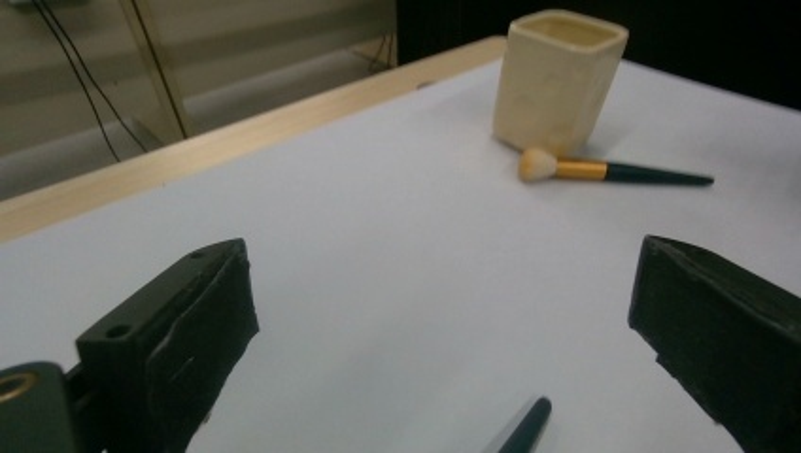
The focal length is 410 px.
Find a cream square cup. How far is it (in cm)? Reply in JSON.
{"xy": [556, 80], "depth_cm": 33.6}
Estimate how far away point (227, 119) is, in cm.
152.2
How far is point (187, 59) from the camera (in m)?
1.315
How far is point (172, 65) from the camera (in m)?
1.296
